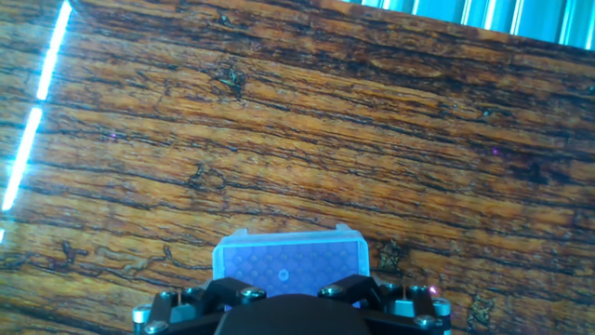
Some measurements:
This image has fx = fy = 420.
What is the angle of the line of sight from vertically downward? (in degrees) 3
